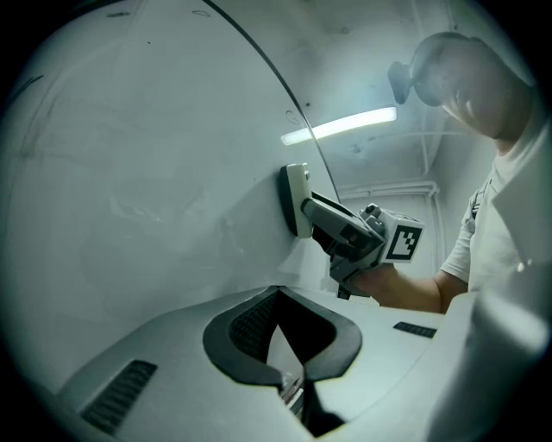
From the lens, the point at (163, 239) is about 7.0 cm away.
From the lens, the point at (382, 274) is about 17.8 cm away.
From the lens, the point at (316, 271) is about 33.5 cm away.
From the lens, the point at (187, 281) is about 8.1 cm away.
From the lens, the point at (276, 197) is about 18.3 cm away.
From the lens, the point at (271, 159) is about 17.6 cm away.
